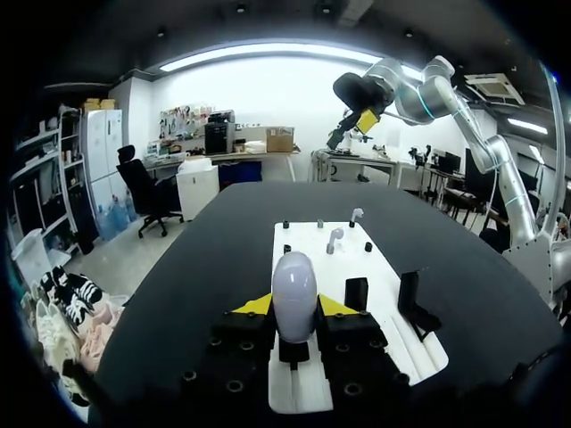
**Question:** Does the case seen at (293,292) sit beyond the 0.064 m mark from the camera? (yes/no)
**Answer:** Yes.

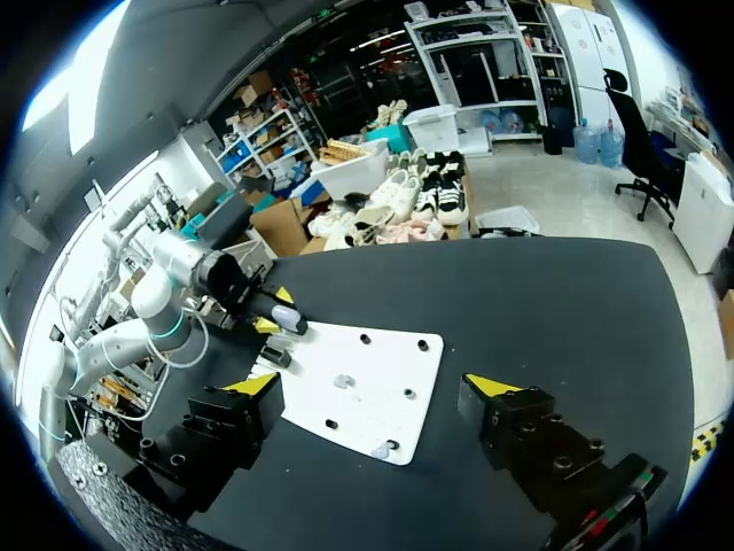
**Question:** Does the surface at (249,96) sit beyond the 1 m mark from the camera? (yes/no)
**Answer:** Yes.

